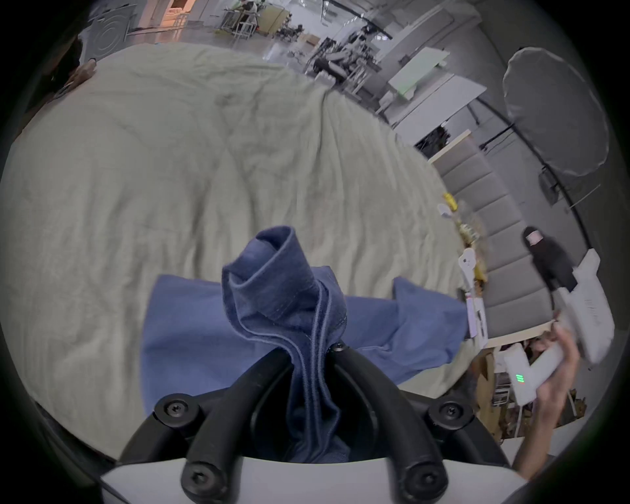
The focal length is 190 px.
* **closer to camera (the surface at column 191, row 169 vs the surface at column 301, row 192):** surface at column 191, row 169
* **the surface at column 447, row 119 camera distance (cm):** 166.1
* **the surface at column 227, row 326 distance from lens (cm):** 13.8
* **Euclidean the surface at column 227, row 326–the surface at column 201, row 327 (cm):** 2.3
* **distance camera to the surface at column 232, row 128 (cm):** 23.5
